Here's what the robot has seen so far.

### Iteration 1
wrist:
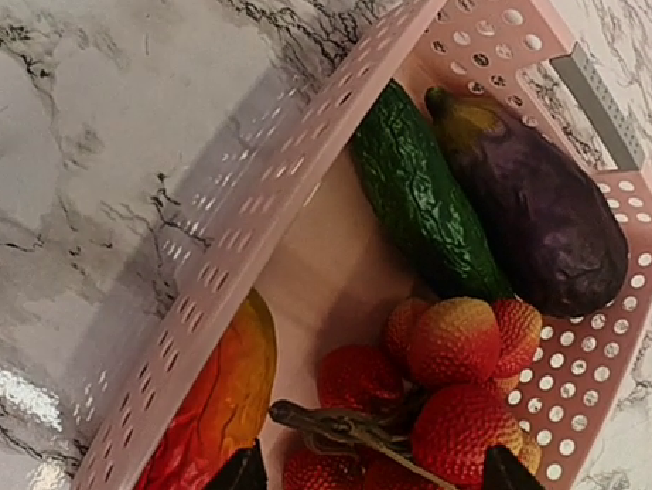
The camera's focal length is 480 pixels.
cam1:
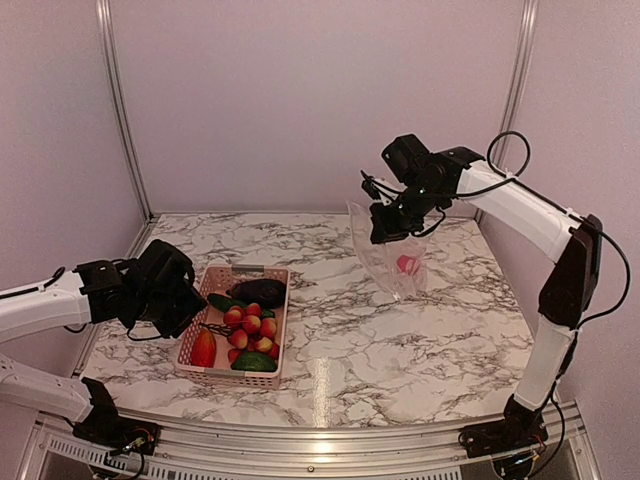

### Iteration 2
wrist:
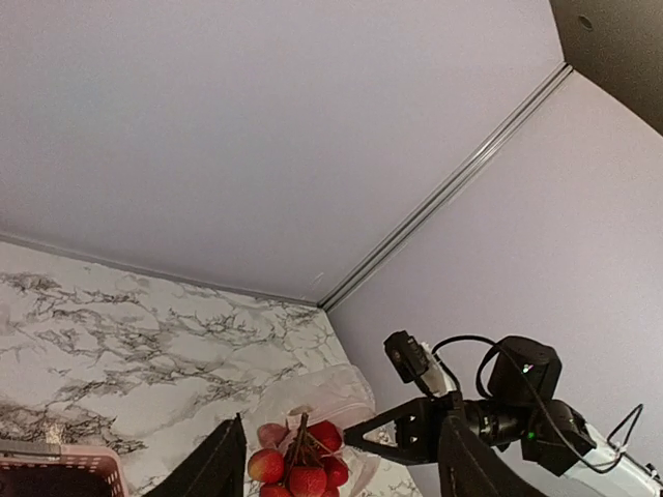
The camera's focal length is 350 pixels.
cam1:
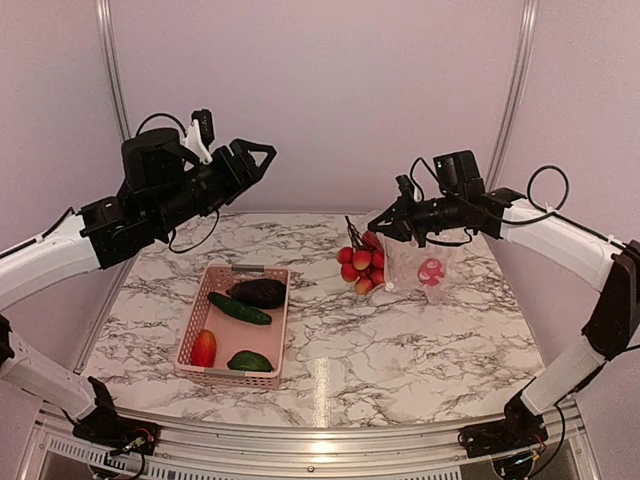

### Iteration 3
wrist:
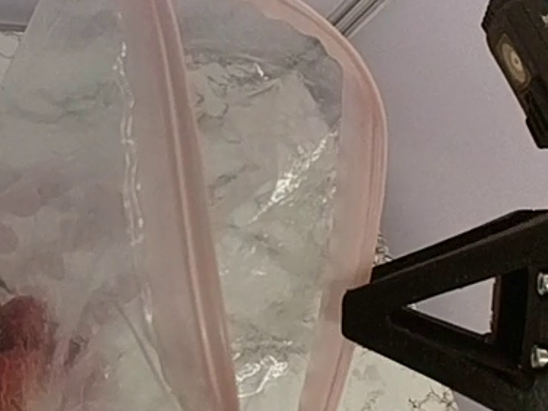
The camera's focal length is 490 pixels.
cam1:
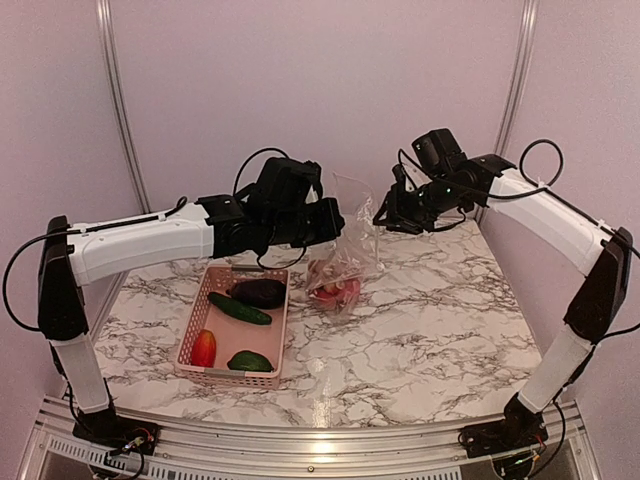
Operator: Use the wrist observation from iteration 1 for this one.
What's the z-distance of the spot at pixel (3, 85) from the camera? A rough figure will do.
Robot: 15 cm.
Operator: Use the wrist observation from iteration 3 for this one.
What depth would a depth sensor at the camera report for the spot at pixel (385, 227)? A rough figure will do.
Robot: 71 cm.
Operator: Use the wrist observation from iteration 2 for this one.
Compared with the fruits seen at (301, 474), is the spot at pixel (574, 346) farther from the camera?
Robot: Yes.
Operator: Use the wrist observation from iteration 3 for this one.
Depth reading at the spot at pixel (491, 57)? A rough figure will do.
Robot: 57 cm.
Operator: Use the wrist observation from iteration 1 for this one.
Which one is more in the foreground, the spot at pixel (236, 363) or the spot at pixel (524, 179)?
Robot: The spot at pixel (236, 363).
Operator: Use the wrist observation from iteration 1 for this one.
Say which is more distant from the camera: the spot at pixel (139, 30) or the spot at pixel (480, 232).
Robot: The spot at pixel (480, 232).
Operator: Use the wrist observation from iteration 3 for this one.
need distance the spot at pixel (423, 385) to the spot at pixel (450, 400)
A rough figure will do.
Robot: 6 cm.
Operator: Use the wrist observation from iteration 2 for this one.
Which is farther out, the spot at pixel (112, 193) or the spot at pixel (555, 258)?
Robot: The spot at pixel (555, 258).
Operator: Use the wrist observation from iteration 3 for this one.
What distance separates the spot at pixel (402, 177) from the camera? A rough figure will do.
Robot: 68 cm.
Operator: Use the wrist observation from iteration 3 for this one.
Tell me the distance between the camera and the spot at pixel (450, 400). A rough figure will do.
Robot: 58 cm.
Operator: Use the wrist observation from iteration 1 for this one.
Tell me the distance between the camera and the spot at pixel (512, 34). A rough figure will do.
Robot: 18 cm.
